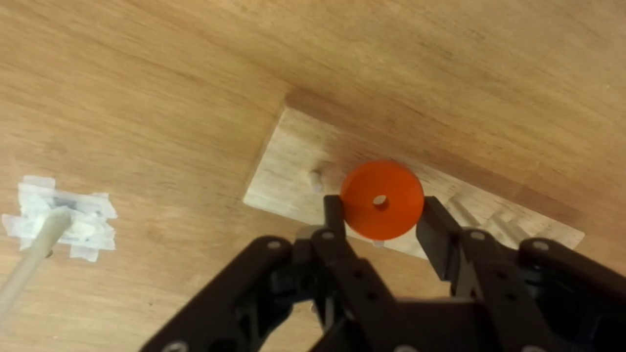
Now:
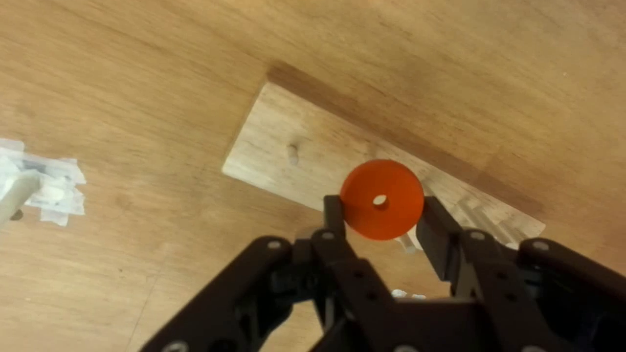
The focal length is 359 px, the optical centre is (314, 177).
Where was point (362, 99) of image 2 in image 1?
[400, 121]
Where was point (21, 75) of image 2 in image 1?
[53, 111]
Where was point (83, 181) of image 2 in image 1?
[114, 215]
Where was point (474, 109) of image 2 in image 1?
[514, 126]
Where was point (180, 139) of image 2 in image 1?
[214, 169]
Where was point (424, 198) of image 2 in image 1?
on the gripper
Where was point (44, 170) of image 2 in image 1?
[74, 206]
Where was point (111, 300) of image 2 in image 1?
[141, 335]
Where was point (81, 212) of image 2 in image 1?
[111, 247]
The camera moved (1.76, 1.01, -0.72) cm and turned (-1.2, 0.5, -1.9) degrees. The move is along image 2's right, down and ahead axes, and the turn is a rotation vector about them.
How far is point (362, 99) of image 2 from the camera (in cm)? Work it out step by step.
In image 1: (400, 121)
Lens distortion: small
Corrected for the turn = (400, 121) rotated by (1.2, -0.5, 1.9) degrees = (399, 116)
Shift in x = 399 - 362 = 37 px
Pixels from centre = 399 - 314 = 85 px
Depth = (focal length * move right - pixels from centre * move ahead) / shift = (359 * 1.76 - 85 * (-0.72)) / 37 = (631.84 - (-61.2)) / 37 = 693.04 / 37 = 18.7 cm
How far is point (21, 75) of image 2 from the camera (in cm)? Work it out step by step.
In image 1: (53, 111)
Lens distortion: small
Corrected for the turn = (53, 111) rotated by (1.2, -0.5, 1.9) degrees = (50, 94)
Shift in x = 50 - 21 = 29 px
Pixels from centre = 50 - 314 = -264 px
Depth = (focal length * move right - pixels from centre * move ahead) / shift = (359 * 1.76 - (-264) * (-0.72)) / 29 = (631.84 - 190.08) / 29 = 441.76 / 29 = 15.2 cm
